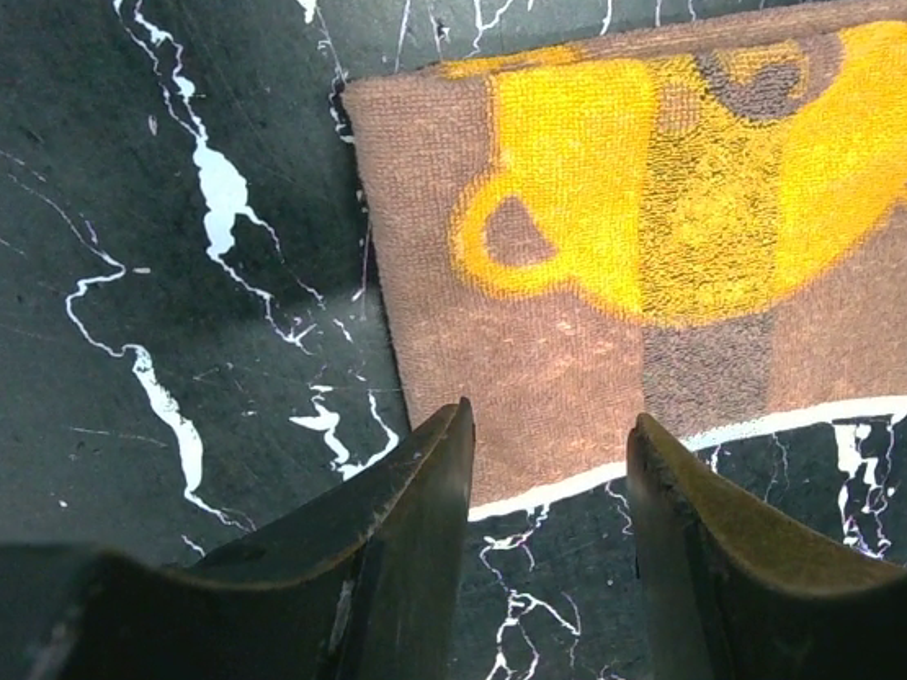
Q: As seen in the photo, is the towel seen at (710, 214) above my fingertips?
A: Yes.
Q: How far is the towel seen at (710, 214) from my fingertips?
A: That's about 9.3 centimeters.
